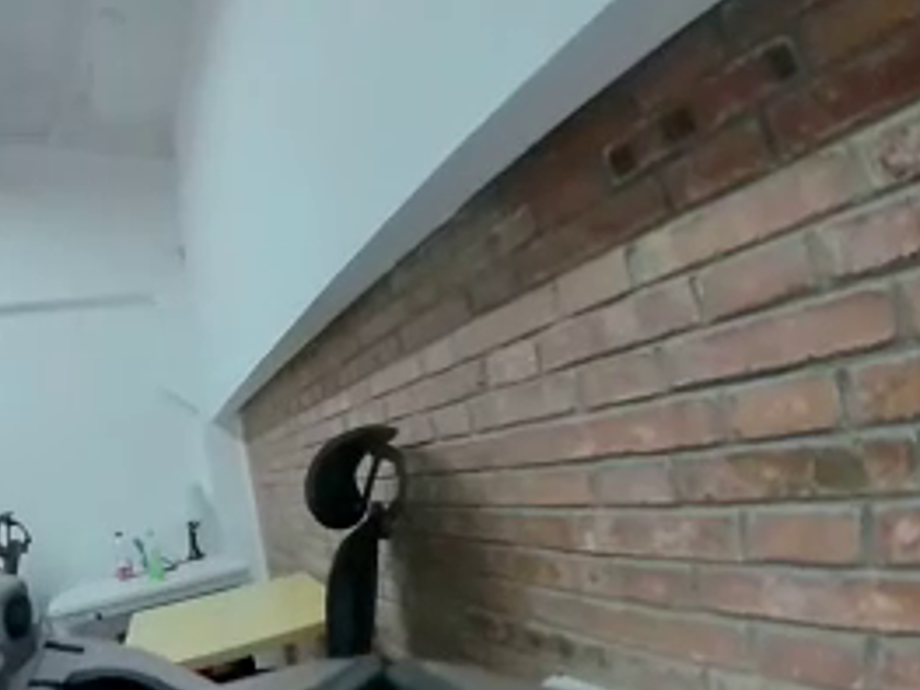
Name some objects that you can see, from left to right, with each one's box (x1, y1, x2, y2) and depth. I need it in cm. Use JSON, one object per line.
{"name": "yellow table", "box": [126, 574, 325, 669], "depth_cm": 125.2}
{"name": "black headphones", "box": [304, 424, 406, 529], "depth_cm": 81.8}

